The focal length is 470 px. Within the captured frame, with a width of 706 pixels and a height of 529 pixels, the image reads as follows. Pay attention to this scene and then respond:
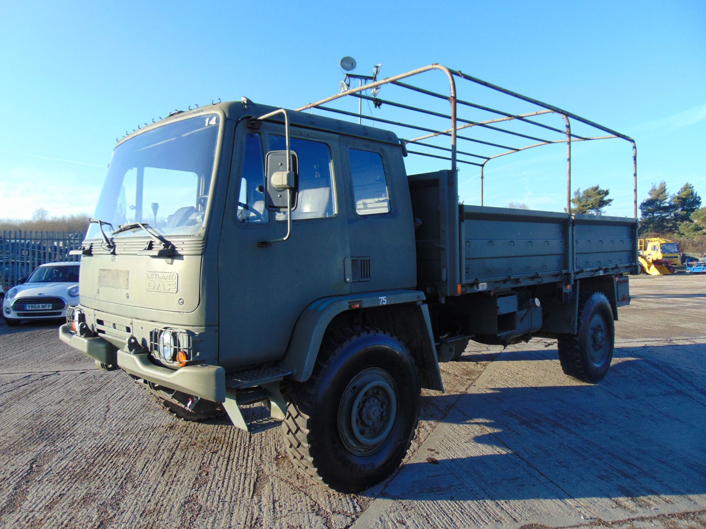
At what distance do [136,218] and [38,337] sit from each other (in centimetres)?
743

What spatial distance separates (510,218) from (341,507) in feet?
10.6

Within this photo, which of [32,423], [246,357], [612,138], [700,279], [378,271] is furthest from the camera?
[700,279]

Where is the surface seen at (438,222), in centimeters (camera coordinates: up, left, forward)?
(38, -76, 418)

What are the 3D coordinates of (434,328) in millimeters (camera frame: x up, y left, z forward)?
(-664, -845, 4891)

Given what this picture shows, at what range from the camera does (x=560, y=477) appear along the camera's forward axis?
141 inches

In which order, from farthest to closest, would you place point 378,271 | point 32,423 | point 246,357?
1. point 32,423
2. point 378,271
3. point 246,357

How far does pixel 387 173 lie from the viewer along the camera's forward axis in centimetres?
399

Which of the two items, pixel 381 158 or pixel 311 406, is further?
pixel 381 158

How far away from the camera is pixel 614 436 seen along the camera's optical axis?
436 centimetres

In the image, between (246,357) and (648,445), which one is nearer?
(246,357)

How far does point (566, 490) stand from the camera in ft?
11.2

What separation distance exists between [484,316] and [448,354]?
0.64m

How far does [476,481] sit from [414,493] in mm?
518

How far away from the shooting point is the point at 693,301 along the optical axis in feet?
49.6

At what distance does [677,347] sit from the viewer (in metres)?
8.00

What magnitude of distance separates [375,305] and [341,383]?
2.04 feet

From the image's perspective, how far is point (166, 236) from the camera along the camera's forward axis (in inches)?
118

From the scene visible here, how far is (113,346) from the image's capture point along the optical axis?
359cm

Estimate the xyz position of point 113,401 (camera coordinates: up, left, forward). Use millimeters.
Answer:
(-1528, 2677, 5238)

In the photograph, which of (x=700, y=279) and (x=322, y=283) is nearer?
(x=322, y=283)

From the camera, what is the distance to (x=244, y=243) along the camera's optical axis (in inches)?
116

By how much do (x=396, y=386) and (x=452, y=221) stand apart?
1.48 meters
